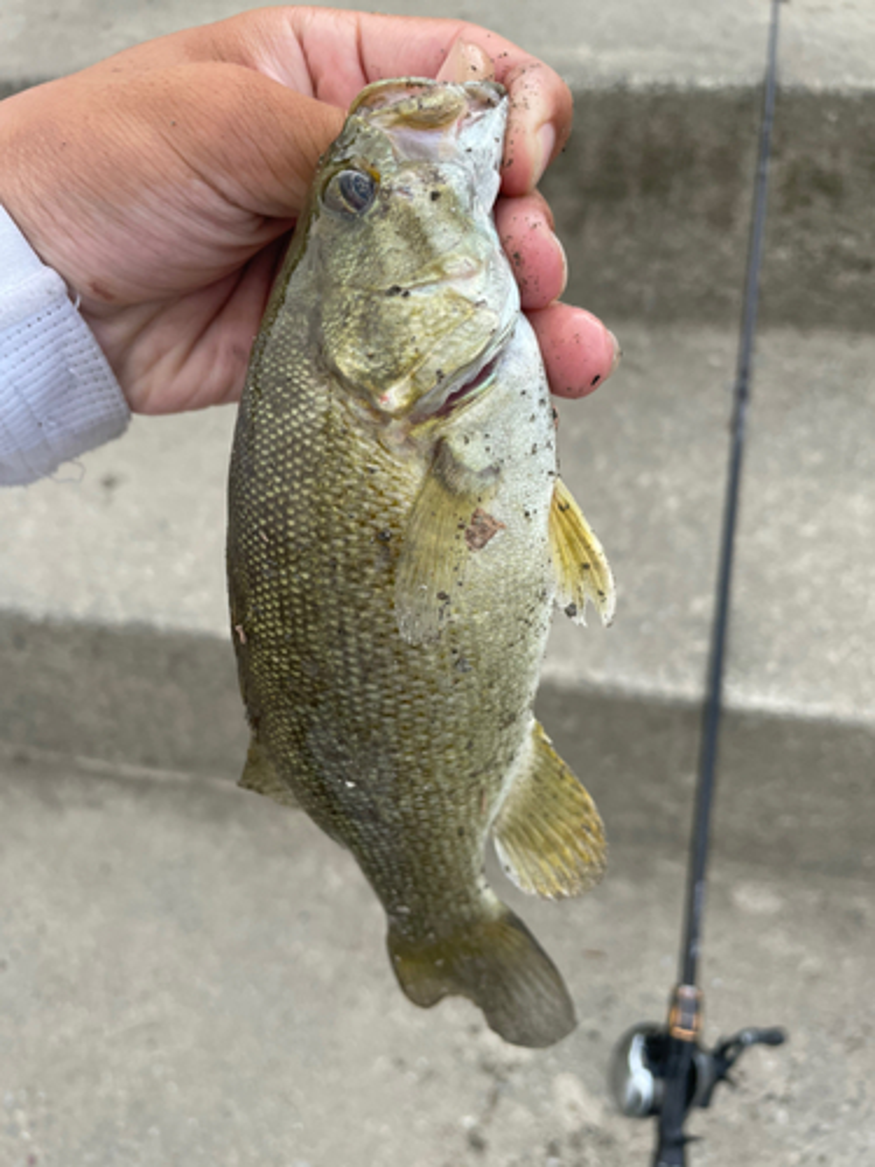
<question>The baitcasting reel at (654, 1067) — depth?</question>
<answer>around 0.560 m</answer>
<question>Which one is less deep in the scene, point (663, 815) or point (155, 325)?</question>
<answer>point (155, 325)</answer>
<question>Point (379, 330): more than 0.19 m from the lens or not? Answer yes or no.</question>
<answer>yes</answer>
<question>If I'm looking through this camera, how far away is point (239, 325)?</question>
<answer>around 0.556 m</answer>
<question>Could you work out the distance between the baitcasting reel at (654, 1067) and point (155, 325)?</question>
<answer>around 0.475 m</answer>
